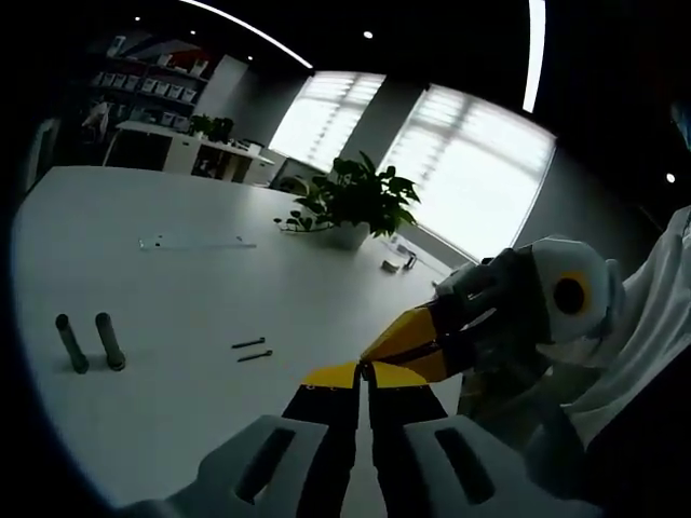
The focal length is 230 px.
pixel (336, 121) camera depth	2934 millimeters
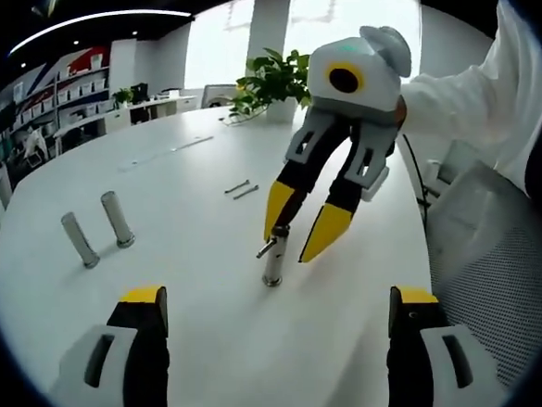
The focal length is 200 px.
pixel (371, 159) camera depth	134 millimeters
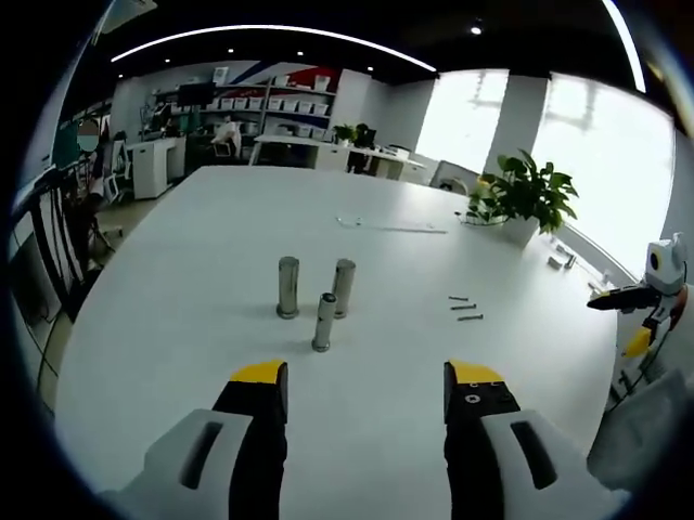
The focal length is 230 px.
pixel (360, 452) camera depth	129 millimeters
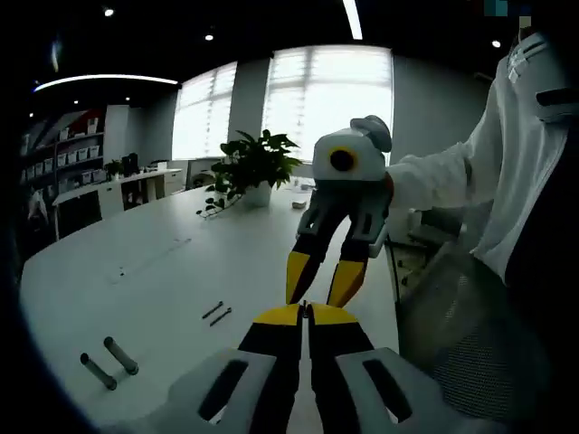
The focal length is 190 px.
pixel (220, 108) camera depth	2675 millimeters
